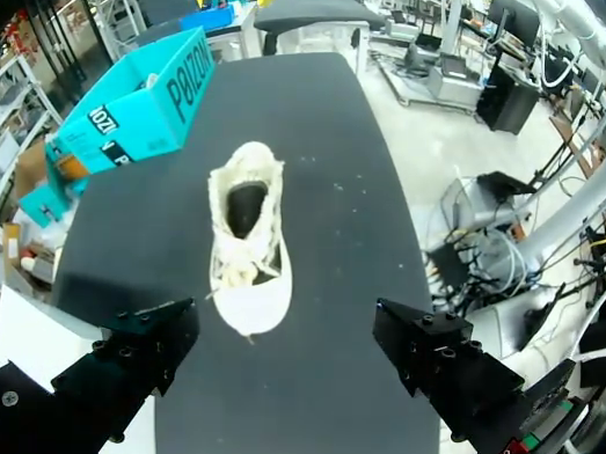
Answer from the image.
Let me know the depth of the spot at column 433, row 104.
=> About 1610 mm.
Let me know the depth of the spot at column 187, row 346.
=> About 85 mm.
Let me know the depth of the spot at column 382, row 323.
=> About 100 mm.
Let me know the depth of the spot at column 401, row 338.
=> About 83 mm.
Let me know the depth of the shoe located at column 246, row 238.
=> About 249 mm.
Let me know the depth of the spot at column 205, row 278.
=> About 310 mm.
